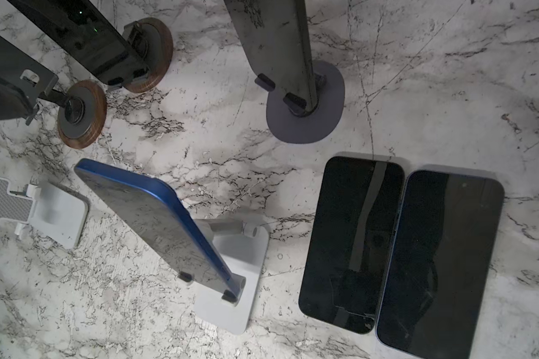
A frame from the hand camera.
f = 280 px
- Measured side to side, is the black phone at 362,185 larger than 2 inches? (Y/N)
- Y
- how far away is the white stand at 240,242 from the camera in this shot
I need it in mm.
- 300 millimeters
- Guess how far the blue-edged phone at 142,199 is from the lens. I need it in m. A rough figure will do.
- 0.15 meters
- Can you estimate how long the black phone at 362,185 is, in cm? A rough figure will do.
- 15 centimeters
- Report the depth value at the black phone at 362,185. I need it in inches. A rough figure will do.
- 10 inches
